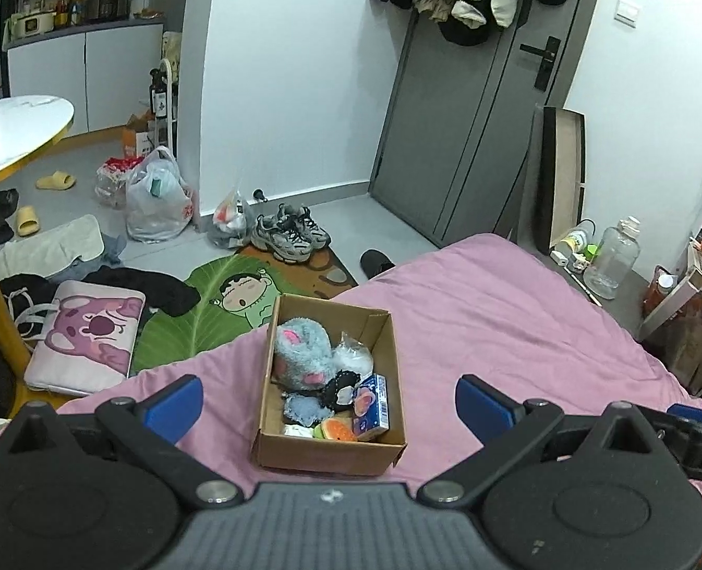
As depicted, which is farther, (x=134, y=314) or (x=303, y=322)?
(x=134, y=314)

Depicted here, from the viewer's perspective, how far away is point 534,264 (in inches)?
33.31

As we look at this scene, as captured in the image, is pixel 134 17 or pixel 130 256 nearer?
pixel 130 256

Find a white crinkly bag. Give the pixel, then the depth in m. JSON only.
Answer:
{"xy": [352, 355], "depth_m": 0.510}

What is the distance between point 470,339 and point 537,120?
629 millimetres

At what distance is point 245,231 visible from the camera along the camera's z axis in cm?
138.2

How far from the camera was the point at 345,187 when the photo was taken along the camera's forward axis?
1.843 m

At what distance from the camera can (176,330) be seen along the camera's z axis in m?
1.061

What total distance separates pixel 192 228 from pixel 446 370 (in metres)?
1.216

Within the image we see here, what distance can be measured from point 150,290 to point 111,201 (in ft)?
1.989

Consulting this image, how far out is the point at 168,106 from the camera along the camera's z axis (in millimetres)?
1289

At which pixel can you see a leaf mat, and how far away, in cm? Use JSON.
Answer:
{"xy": [209, 303], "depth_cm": 117.8}

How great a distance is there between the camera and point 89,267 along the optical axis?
113.4 cm

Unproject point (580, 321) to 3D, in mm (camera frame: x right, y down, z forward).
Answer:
(491, 76, 724)

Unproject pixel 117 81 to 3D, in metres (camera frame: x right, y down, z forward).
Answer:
(-1.343, -1.197, 1.735)

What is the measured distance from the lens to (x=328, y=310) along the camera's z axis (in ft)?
1.660

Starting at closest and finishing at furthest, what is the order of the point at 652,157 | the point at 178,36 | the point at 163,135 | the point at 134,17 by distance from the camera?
the point at 652,157 < the point at 178,36 < the point at 163,135 < the point at 134,17

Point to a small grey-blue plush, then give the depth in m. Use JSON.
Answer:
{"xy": [302, 408], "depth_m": 0.451}

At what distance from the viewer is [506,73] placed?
3.968 ft

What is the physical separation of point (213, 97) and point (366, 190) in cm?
98.5

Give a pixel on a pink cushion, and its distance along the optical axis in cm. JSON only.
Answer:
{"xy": [88, 334], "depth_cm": 84.5}

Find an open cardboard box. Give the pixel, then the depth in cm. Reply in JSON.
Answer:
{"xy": [330, 451], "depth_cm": 36.8}

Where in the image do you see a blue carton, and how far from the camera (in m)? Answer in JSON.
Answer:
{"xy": [374, 408], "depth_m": 0.439}
